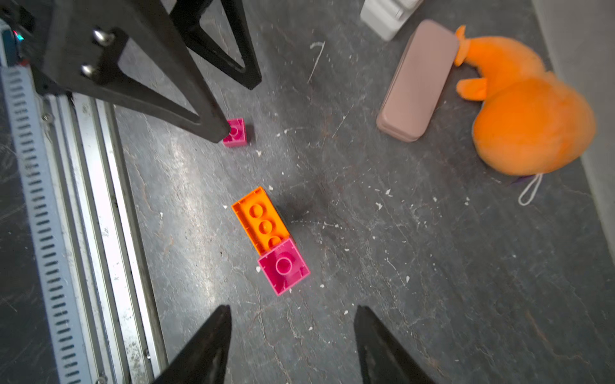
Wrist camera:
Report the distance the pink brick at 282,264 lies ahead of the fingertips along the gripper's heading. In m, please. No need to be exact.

0.07 m

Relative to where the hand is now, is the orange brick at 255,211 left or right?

left

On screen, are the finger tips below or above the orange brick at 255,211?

below

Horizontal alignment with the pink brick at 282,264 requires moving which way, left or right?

left

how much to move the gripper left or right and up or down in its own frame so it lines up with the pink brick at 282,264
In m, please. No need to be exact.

0.01 m to the left, 0.04 m down

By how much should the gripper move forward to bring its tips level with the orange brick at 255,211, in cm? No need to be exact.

10 cm

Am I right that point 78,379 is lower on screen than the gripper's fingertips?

yes

